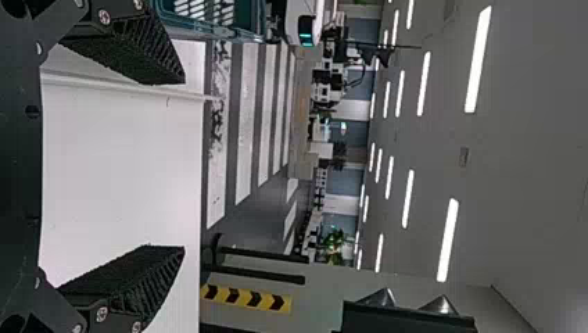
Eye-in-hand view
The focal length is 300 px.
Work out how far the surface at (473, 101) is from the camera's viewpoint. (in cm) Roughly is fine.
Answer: 373 cm.
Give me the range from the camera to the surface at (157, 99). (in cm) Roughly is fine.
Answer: 49 cm.
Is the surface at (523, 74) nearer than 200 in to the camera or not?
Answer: Yes.
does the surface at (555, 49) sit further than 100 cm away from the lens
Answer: Yes.
